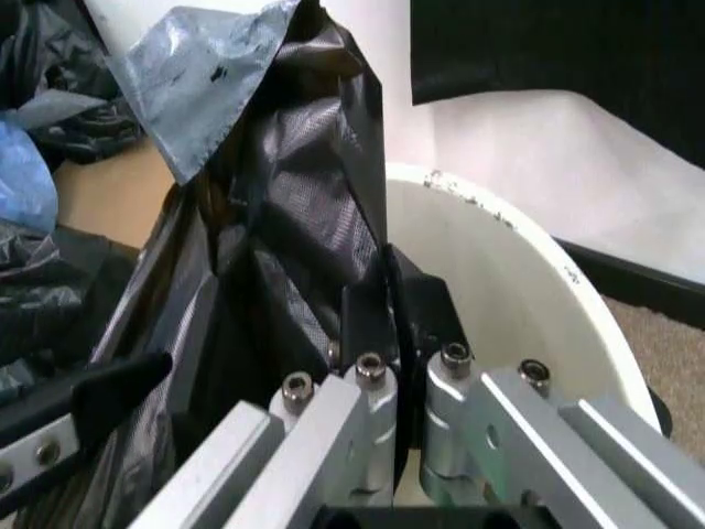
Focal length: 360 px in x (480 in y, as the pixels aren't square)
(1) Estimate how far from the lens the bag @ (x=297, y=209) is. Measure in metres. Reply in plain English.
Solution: From the viewpoint of this photo, the bag @ (x=297, y=209) is 0.131 m away.
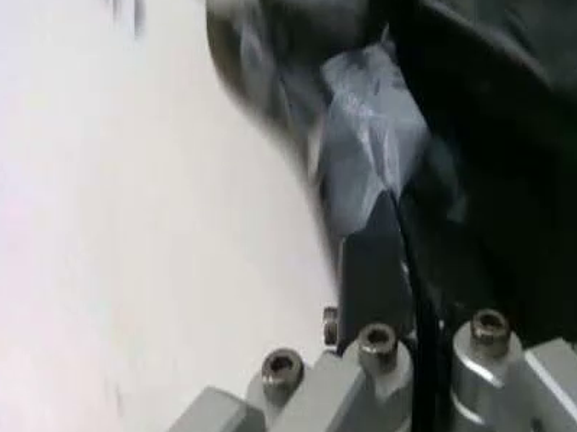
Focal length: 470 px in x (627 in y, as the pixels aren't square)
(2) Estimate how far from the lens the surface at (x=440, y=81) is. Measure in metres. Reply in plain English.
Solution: From the viewpoint of this photo, the surface at (x=440, y=81) is 0.157 m away.
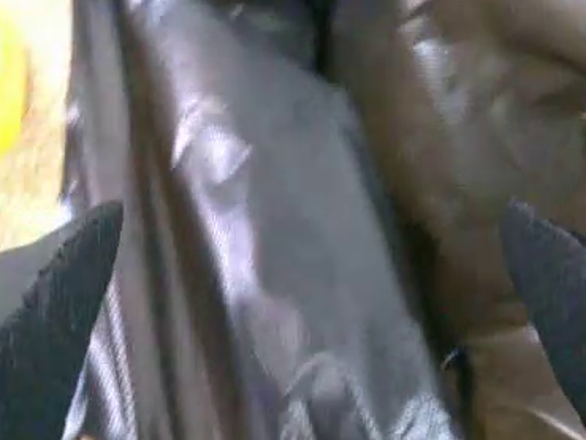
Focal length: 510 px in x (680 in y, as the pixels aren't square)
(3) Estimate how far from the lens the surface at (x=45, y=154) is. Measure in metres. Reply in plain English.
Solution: From the viewpoint of this photo, the surface at (x=45, y=154) is 0.441 m away.
